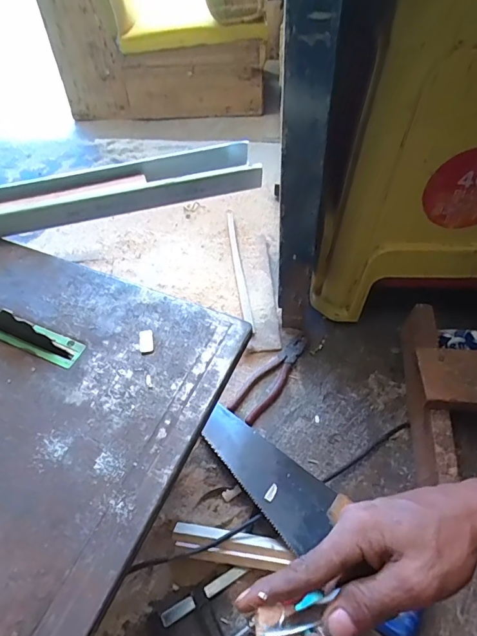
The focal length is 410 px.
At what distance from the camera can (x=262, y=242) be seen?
0.86 m

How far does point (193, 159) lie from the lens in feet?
1.96

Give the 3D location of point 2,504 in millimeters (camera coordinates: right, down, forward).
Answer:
(-199, 157, 350)

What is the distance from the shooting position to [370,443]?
61.4 centimetres

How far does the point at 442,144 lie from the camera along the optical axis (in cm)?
51.8

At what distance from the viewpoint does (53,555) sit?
32.5cm

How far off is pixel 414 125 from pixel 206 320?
342mm

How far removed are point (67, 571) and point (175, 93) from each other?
1429 millimetres

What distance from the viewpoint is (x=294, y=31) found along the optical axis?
392 millimetres

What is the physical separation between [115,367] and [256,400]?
289 mm

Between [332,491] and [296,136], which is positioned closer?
[296,136]

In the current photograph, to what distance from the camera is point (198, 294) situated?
778 mm

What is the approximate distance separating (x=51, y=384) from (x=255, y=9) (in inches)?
47.64

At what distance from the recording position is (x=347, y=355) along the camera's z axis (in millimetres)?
708

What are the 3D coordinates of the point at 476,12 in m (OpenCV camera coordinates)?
(0.242, -0.310, 0.421)

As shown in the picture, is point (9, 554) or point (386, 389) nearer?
point (9, 554)

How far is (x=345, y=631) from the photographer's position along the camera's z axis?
0.25 meters

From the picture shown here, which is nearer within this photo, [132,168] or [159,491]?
[159,491]

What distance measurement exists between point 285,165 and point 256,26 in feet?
3.05

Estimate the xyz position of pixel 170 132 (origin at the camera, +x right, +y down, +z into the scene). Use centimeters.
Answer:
(-23.6, -64.3, 143.8)

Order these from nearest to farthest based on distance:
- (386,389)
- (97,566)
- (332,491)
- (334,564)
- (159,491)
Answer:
(334,564), (97,566), (159,491), (332,491), (386,389)

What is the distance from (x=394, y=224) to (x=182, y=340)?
0.36 metres

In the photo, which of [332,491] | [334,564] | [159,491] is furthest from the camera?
[332,491]
